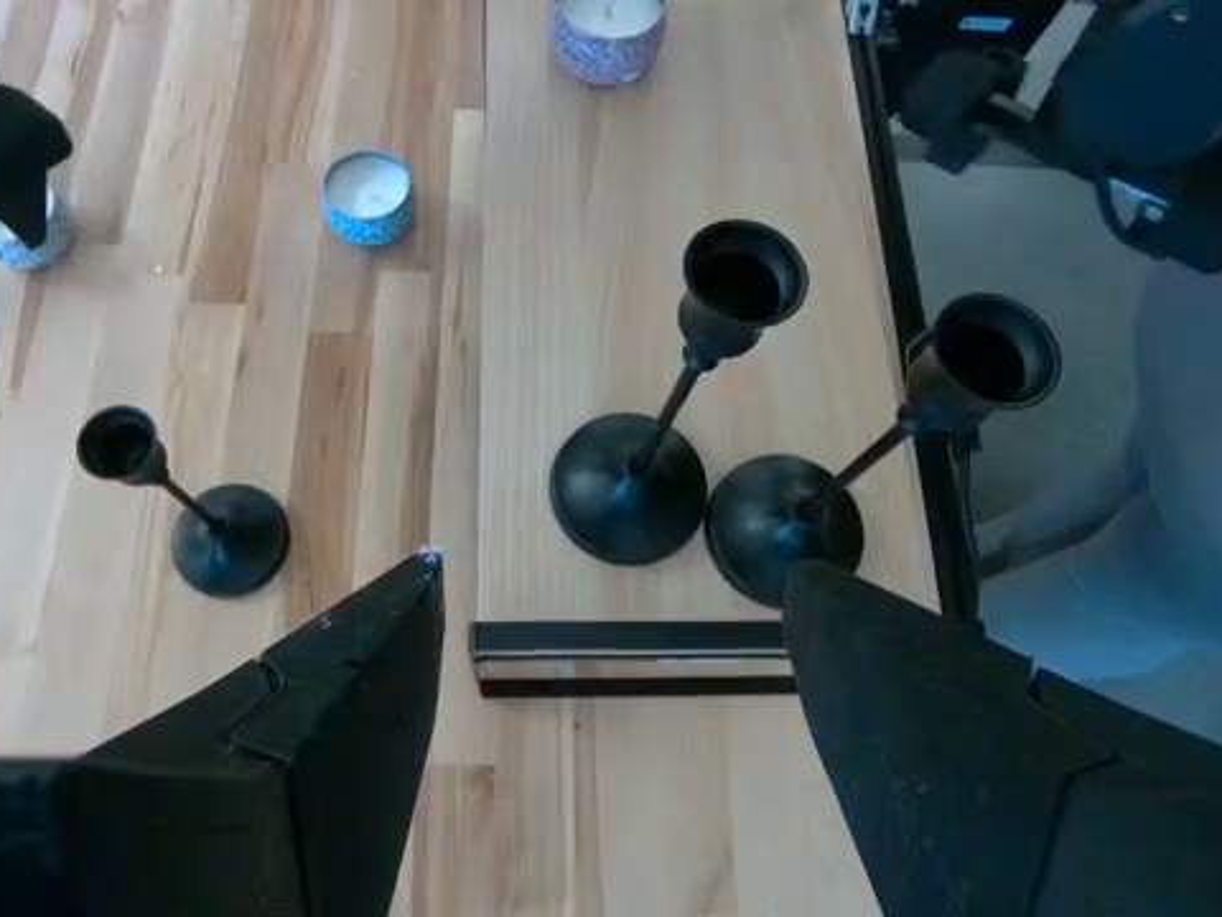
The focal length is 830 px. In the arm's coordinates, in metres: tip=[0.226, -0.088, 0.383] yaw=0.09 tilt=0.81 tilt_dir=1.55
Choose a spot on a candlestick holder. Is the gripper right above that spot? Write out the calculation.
Candlestick holder: pixel (983, 368)
Going straight down, the gripper lands at: (487, 804)
Gap right in the picture ≈ 0.115 m
Gap up in the picture ≈ 0.086 m
Picture right, in the arm's axes = (cos(yaw), sin(yaw)) = (cos(0.09), sin(0.09)) = (0.996, 0.090)
Picture up, in the arm's axes = (-sin(yaw), cos(yaw)) = (-0.090, 0.996)
Move = gap right × picture right + gap up × picture up = 0.115 × (0.996, 0.090) + 0.086 × (-0.090, 0.996) = (0.107, 0.096) m
New position = tip + move = (0.226, -0.088) + (0.107, 0.096) = (0.333, 0.008) m
Distance to move = √(0.107² + 0.096²) = 0.144 m
Lined up (within 0.02 m)? 0.144 ≥ 0.02, so no
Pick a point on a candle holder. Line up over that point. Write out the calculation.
Candle holder: pixel (627, 469)
Going straight down, the gripper lands at: (487, 804)
Gap right in the picture ≈ 0.048 m
Gap up in the picture ≈ 0.120 m
Picture right, in the arm's axes = (cos(yaw), sin(yaw)) = (cos(0.09), sin(0.09)) = (0.996, 0.090)
Picture up, in the arm's axes = (-sin(yaw), cos(yaw)) = (-0.090, 0.996)
Move = gap right × picture right + gap up × picture up = 0.048 × (0.996, 0.090) + 0.120 × (-0.090, 0.996) = (0.037, 0.124) m
New position = tip + move = (0.226, -0.088) + (0.037, 0.124) = (0.263, 0.036) m
Distance to move = √(0.037² + 0.124²) = 0.129 m
Already lined up (within 0.02 m)? 0.129 ≥ 0.02, so no
